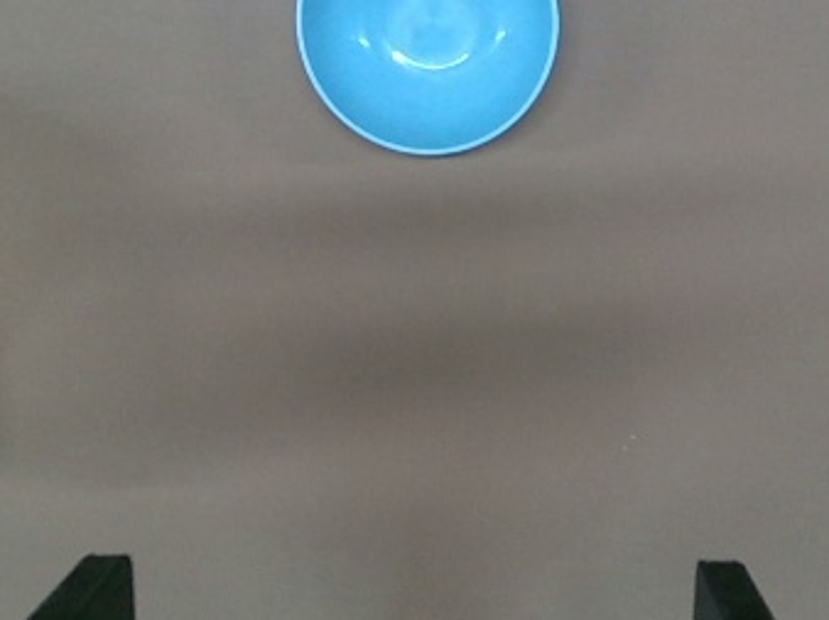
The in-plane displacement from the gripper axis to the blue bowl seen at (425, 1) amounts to 0.020 metres to the left and 0.152 metres up.
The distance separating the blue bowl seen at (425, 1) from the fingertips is 0.405 metres.
